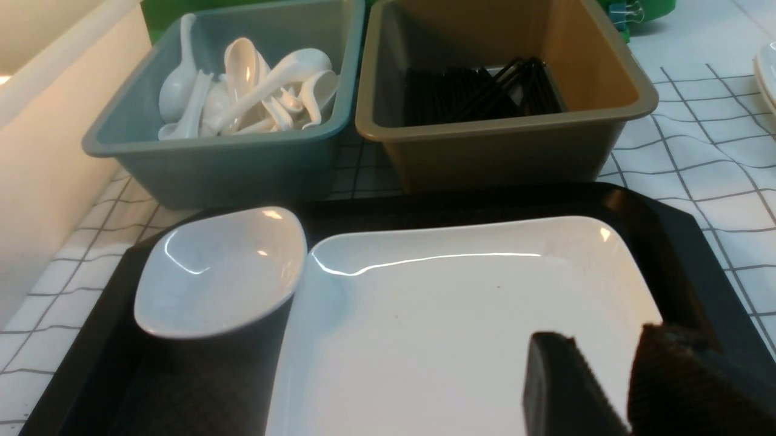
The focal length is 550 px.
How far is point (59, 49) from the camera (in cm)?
50.8
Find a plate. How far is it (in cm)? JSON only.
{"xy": [421, 306], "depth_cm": 41.2}
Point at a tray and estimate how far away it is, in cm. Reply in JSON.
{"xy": [138, 385], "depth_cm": 39.1}
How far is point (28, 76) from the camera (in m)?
0.469
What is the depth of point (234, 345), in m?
0.407
